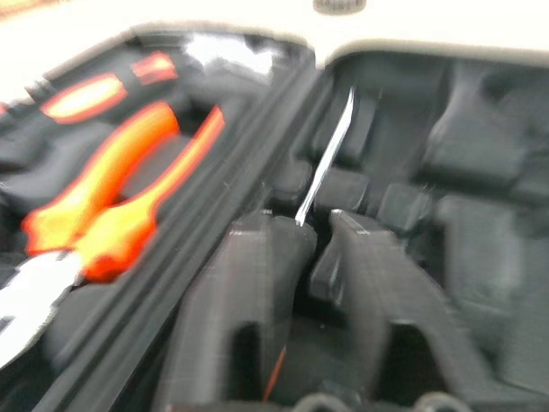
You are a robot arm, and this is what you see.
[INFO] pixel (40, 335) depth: 10 centimeters
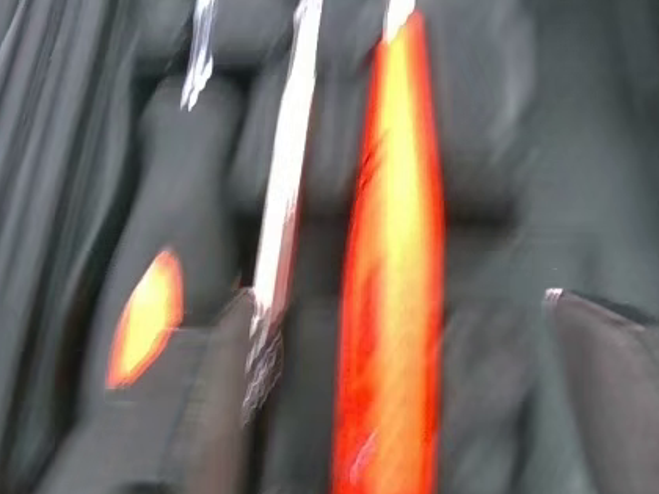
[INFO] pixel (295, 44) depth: 13 centimeters
